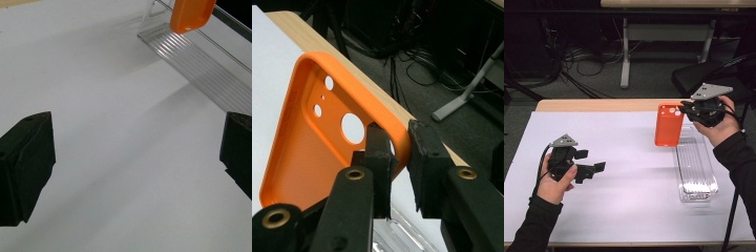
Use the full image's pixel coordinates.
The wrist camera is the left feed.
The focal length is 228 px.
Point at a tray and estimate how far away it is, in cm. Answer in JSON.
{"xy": [227, 67], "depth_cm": 40.8}
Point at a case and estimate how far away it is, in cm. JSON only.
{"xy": [189, 13], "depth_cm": 25.0}
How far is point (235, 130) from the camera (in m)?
0.09
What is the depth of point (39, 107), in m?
0.26
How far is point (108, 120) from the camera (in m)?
0.28
